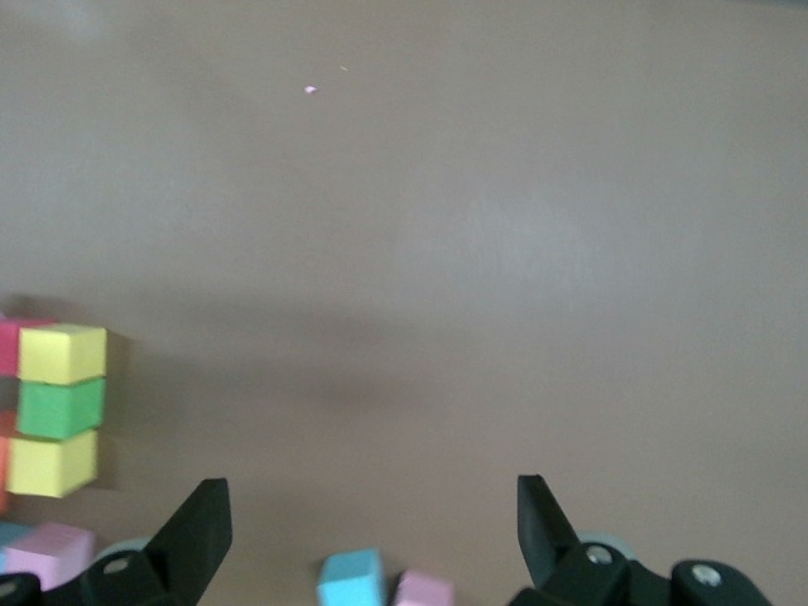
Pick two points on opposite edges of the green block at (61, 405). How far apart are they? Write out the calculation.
Actual span ≈ 6.2 cm
Edges: (61, 385), (61, 438)
Span in the image = 438 − 385 = 53 px
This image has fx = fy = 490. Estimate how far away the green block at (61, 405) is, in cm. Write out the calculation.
Distance = focal length × actual span ÷ span in the image = 490 × 6.2 ÷ 53 = 57.3 cm
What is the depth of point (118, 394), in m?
0.611
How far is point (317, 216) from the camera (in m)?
0.576
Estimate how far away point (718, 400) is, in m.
0.554
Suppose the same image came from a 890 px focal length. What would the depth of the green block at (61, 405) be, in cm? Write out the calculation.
Distance = focal length × actual span ÷ span in the image = 890 × 6.2 ÷ 53 = 104.1 cm
